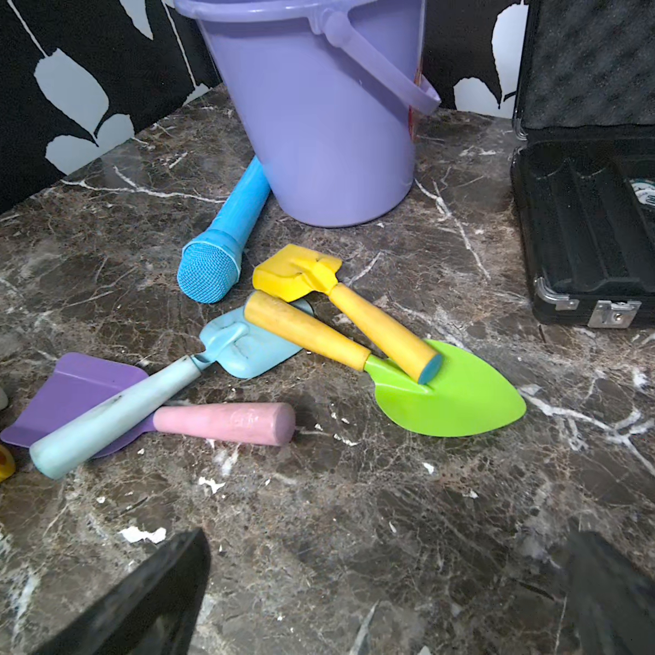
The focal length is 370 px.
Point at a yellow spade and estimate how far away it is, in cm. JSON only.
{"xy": [297, 271], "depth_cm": 31.3}
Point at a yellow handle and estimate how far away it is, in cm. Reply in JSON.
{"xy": [268, 312], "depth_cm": 27.9}
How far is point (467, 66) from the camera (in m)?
0.511
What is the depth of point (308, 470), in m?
0.243
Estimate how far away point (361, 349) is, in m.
0.274
